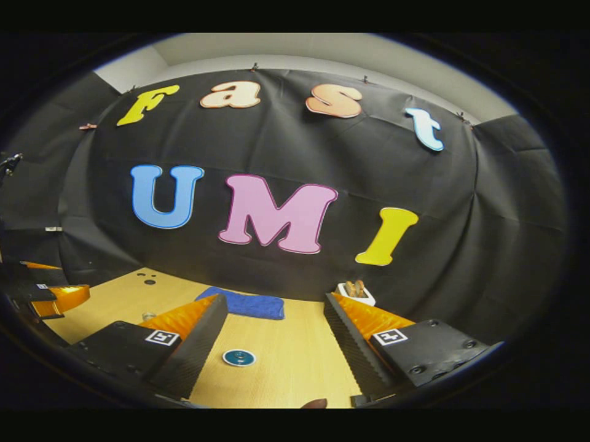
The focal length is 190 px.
In this image, the depth of the surface at (341, 139) is roughly 22 in.
The camera is separated from the surface at (190, 341) by 2 in.
In this image, the depth of the surface at (262, 102) is roughly 19 in.
The surface at (341, 139) lies at a distance from the surface at (247, 196) of about 15 in.
The distance between the camera and the surface at (247, 196) comes out to 24 in.
In this photo, of the surface at (281, 209) and the surface at (230, 290), the one closer to the camera is the surface at (281, 209).
Seen from the camera, the surface at (323, 236) lies at a depth of 26 in.
